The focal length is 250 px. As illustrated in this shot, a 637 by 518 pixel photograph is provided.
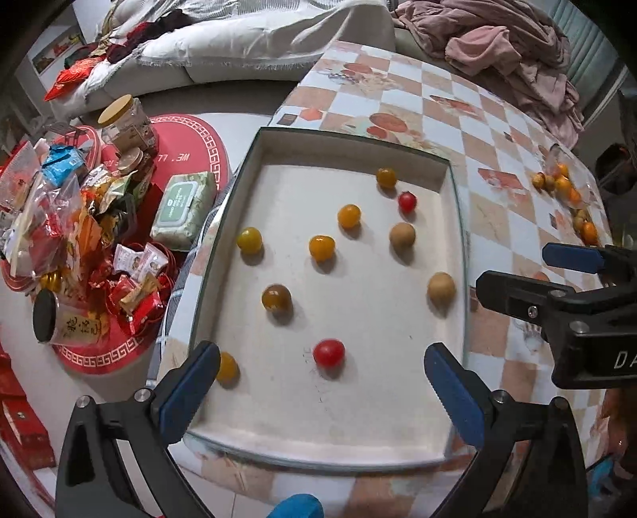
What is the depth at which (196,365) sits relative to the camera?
0.284 ft

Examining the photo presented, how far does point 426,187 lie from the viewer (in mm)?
247

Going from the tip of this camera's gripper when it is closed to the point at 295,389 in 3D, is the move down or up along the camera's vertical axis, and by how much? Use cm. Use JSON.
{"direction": "down", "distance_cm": 5.8}

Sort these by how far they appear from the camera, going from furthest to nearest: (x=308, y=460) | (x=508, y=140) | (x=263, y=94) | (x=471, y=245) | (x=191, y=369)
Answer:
1. (x=263, y=94)
2. (x=508, y=140)
3. (x=471, y=245)
4. (x=308, y=460)
5. (x=191, y=369)

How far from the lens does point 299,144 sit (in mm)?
238

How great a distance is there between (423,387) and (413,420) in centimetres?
3.2

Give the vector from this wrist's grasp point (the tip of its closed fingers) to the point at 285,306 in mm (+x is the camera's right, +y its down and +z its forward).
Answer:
(-27, -9, 54)

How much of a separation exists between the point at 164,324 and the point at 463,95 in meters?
0.604

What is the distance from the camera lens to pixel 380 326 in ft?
0.647

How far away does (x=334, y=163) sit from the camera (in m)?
0.248

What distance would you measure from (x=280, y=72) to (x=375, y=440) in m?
1.222

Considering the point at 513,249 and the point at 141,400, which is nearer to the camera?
the point at 141,400

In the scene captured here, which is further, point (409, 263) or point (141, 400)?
point (409, 263)

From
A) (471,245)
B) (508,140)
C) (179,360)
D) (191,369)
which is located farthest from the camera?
(508,140)

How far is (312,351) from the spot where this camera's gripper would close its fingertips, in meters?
0.064

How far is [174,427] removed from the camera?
0.063 metres

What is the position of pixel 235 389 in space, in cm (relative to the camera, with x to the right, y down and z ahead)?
(-7.0, 9.6, 17.6)

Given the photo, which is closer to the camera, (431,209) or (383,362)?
(383,362)

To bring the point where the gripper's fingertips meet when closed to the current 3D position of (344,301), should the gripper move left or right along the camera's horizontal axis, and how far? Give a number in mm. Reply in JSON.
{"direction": "right", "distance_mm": 20}

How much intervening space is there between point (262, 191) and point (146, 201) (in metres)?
0.336

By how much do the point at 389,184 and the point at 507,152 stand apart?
0.273 m

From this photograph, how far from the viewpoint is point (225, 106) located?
1026 mm

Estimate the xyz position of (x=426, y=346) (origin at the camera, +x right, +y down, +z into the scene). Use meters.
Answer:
(0.092, 0.065, 0.194)

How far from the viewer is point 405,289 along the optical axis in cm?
20.8

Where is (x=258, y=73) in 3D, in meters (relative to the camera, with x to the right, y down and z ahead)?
(-0.285, -0.909, 0.828)

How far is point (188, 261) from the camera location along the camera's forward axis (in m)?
0.220

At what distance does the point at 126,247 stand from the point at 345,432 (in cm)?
46.3
